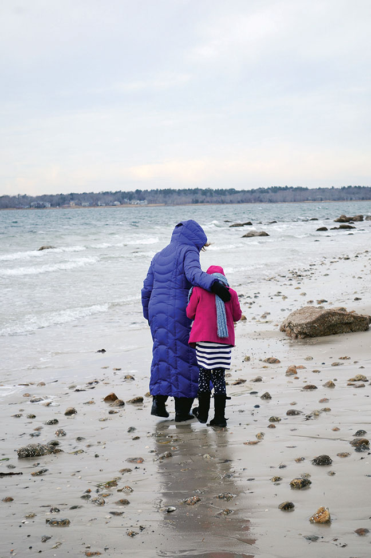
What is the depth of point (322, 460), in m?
3.584
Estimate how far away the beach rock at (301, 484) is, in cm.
329.7
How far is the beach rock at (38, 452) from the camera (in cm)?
435.9
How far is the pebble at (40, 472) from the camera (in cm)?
399.2
